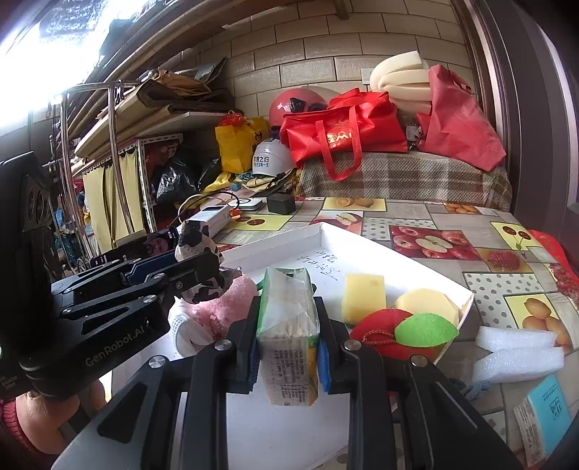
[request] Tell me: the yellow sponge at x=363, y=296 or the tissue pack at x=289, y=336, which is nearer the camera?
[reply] The tissue pack
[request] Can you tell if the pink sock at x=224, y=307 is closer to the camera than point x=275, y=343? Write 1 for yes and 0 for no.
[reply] 0
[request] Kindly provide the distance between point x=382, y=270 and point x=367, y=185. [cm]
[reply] 47.9 centimetres
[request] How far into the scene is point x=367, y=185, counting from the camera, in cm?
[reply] 65.4 centimetres
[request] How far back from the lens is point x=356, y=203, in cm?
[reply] 52.8 centimetres
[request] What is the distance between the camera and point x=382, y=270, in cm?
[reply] 25.1 centimetres
